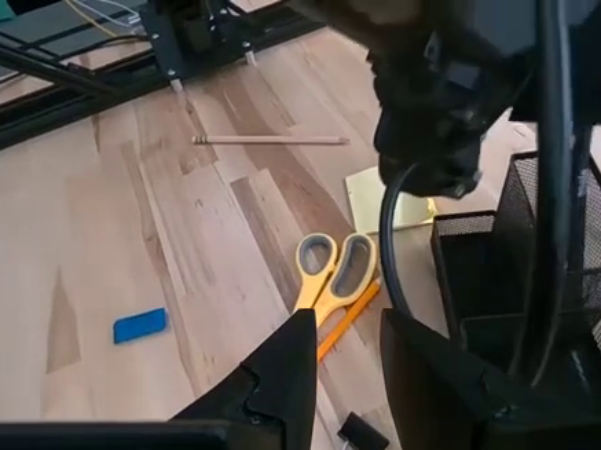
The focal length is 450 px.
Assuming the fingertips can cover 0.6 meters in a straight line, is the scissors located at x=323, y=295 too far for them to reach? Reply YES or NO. NO
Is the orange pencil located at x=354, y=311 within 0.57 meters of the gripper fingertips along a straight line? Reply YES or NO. YES
